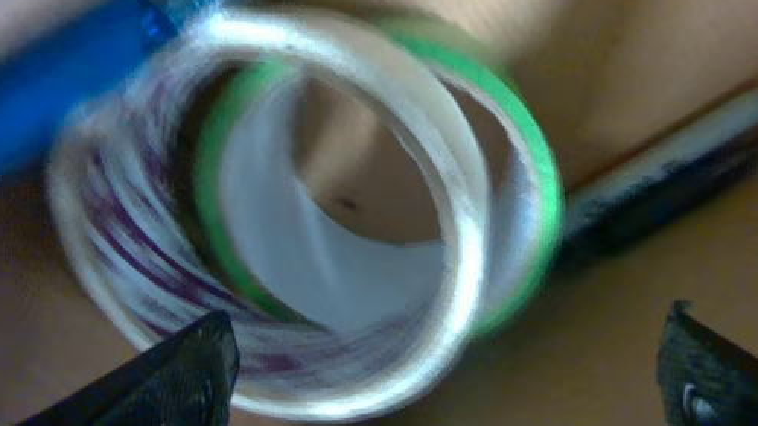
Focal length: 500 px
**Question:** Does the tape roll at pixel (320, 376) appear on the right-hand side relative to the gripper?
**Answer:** no

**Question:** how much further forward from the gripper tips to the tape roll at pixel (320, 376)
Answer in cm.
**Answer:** about 1.4 centimeters

